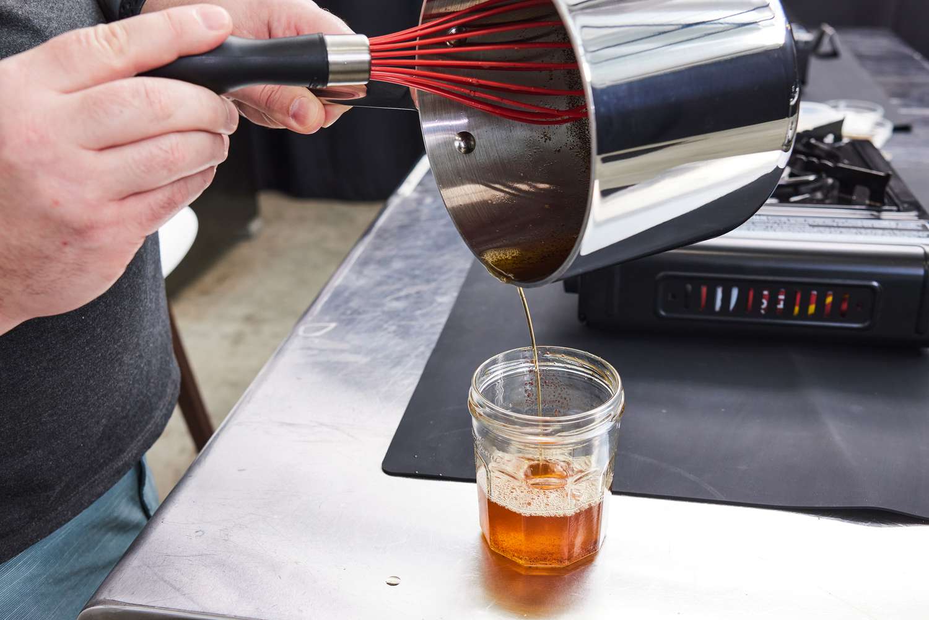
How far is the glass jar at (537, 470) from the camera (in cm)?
59.4
